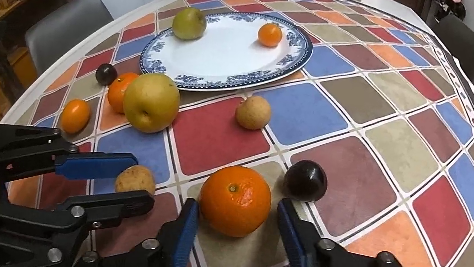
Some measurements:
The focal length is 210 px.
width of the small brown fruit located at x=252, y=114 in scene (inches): 1.1
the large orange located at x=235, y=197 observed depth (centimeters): 10.2
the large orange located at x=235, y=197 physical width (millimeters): 37
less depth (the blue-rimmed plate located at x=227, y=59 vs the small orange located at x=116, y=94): small orange
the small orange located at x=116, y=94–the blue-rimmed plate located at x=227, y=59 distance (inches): 5.1
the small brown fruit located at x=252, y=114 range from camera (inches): 6.1
